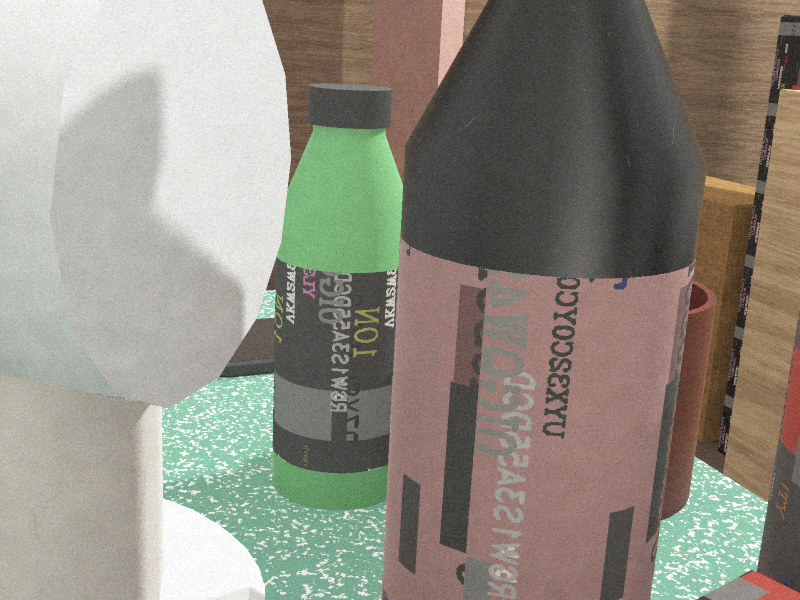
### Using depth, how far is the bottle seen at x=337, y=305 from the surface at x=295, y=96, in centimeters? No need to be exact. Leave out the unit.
272

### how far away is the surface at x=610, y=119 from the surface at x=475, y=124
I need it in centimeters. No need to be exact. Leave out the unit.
3

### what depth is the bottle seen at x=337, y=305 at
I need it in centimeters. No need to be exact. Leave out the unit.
35

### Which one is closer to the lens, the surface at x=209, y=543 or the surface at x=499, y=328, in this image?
surface at x=499, y=328

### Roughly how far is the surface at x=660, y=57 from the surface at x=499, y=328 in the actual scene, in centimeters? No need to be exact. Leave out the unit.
7

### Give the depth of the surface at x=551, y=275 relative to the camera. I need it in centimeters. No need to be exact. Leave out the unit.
21

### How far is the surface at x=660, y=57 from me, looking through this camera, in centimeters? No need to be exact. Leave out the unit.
22

